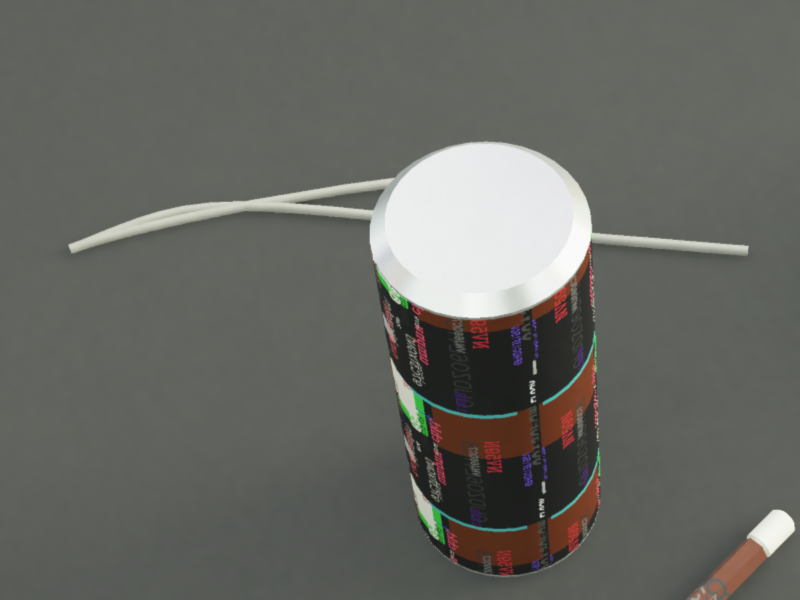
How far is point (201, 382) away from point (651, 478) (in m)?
0.140

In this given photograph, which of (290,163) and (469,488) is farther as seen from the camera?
(290,163)

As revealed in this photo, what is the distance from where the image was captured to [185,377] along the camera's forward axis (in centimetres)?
64.5

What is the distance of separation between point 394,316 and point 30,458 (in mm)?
172

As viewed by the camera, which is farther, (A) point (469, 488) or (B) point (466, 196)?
(A) point (469, 488)

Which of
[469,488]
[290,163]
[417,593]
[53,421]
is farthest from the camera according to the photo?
[290,163]

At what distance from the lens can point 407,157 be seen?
68.8cm

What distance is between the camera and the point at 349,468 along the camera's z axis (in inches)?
24.43

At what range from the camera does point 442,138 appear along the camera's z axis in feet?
2.268

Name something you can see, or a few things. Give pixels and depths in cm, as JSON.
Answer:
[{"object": "can", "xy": [493, 352], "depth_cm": 50.0}]

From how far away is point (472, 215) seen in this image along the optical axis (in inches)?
19.73

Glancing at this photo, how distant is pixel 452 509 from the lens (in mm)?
567

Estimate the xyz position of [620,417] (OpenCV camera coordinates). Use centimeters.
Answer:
(6.5, 3.5, 62.2)

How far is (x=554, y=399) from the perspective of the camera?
525 millimetres

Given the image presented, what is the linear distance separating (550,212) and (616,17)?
23.2cm

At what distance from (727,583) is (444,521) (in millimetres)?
80

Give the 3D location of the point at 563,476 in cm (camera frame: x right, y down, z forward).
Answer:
(4.3, 4.7, 55.7)

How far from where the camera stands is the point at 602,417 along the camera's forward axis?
2.043 ft
